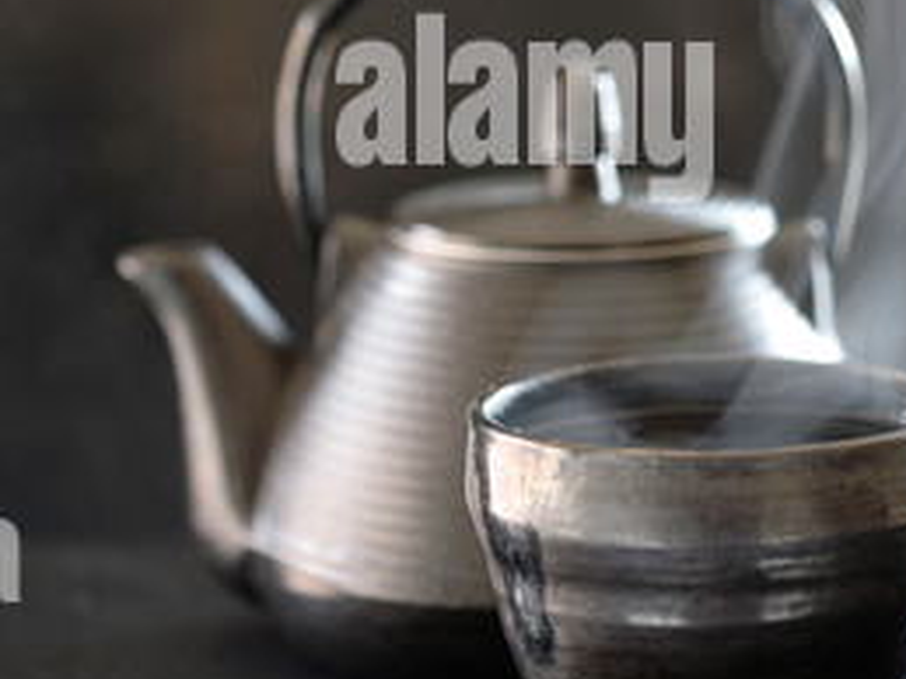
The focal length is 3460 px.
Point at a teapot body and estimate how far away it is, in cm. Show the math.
Position in the image: (414, 397)
Edge pixels: (267, 600), (799, 229)
Apparent size = √((799 − 267)² + (600 − 229)²) = 649 px
Actual size ≈ 15.1 cm
Depth = focal length × actual size / apparent size = 3460 × 15.1 / 649 = 80.5 cm
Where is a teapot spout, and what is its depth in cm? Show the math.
Position in the image: (218, 383)
Edge pixels: (197, 243), (250, 593)
Apparent size = √((250 − 197)² + (593 − 243)²) = 354 px
Actual size ≈ 8.7 cm
Depth = focal length × actual size / apparent size = 3460 × 8.7 / 354 = 85.0 cm
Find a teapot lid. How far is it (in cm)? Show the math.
Position in the image: (582, 190)
Edge pixels: (407, 197), (771, 208)
Apparent size = √((771 − 407)² + (208 − 197)²) = 364 px
Actual size ≈ 8.8 cm
Depth = focal length × actual size / apparent size = 3460 × 8.8 / 364 = 83.6 cm
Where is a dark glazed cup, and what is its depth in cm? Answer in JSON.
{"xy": [725, 565], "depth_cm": 69.8}
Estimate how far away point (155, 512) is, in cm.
108.6
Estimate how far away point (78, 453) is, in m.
1.081
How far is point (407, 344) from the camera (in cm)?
81.4
